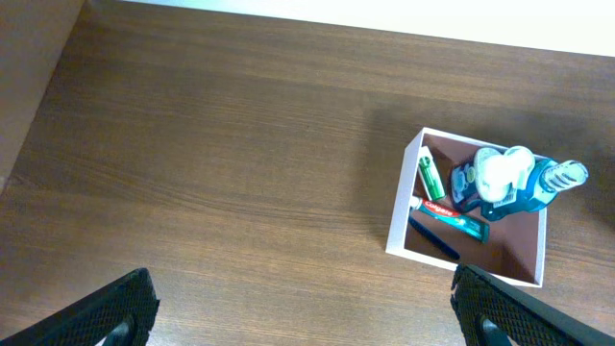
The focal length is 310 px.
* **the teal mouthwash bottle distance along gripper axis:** 26.8 cm
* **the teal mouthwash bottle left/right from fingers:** Right by 29.9 cm
